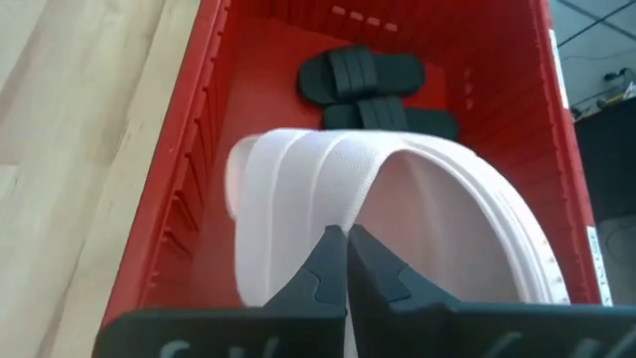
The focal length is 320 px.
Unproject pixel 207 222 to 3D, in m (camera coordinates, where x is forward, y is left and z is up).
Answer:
(0.426, 0.143, -0.055)

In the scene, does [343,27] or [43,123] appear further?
[343,27]

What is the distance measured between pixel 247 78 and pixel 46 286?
373mm

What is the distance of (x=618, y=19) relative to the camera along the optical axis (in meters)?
2.80

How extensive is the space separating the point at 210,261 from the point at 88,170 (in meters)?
0.19

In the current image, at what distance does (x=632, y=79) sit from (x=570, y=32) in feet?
2.02

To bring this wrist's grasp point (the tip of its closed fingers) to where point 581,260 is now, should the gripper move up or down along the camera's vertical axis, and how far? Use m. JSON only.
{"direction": "down", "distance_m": 0.064}

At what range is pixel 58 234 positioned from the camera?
370 millimetres

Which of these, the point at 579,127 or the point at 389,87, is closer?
the point at 389,87

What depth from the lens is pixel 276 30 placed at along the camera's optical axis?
0.56 metres

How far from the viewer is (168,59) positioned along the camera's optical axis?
484mm

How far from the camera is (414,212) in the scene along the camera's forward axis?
5.61 inches

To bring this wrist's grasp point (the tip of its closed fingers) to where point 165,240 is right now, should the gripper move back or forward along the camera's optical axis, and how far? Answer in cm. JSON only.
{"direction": "forward", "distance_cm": 13.1}

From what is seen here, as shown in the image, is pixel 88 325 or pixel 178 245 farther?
pixel 88 325

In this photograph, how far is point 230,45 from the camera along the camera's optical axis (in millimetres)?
388

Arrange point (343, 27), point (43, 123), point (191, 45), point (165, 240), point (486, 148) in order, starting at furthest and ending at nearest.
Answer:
point (343, 27)
point (486, 148)
point (43, 123)
point (191, 45)
point (165, 240)

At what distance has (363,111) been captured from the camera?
0.50m

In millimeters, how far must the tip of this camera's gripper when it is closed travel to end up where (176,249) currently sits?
230

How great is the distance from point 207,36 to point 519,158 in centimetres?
41.0

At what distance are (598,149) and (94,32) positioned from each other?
2.45m

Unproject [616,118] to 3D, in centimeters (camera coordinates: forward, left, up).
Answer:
(181.1, -170.6, 35.1)

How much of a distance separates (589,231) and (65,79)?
0.66 metres

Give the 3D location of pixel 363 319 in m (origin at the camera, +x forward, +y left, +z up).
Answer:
(0.078, -0.012, -0.034)

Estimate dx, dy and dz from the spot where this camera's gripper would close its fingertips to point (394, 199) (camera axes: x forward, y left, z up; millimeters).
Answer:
(38, -25, 10)

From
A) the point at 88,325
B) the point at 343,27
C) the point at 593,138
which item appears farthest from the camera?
the point at 593,138

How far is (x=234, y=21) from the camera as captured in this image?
380 mm

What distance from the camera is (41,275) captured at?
35.2 centimetres
